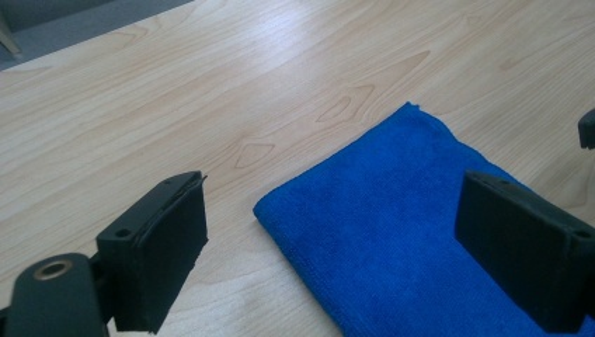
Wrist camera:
### I'd like the distance from the camera to the spot at [76, 23]. [m] Leave out the unit.
1.164

### I need to know if the spot at [249, 299] is closer than 0.27 metres to the camera. Return a boolean.
True

### For this image, is the spot at [209, 302] less than 0.3 metres away from the camera? Return a boolean.
True

### What's the distance between the spot at [519, 93] and the spot at [249, 299]? [m] Leave out the unit.
0.263

### From the camera's point of view, which is nearer: the spot at [28, 34] or the spot at [156, 117]?
spot at [156, 117]

### Tell me the distance between the spot at [156, 117] and the spot at [10, 200]. [m] Leave out the unit.
0.100

### Which is the more faraway one, the spot at [10, 200] or the spot at [519, 93]?
spot at [519, 93]

### Kindly provide the distance between the spot at [76, 23] and the spot at [209, 302]. [m] Leave out the unit.
1.433

